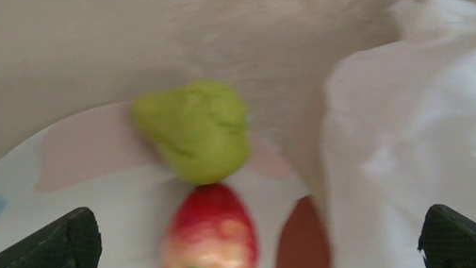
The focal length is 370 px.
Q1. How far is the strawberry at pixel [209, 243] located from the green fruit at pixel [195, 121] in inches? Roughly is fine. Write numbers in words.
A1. Three inches.

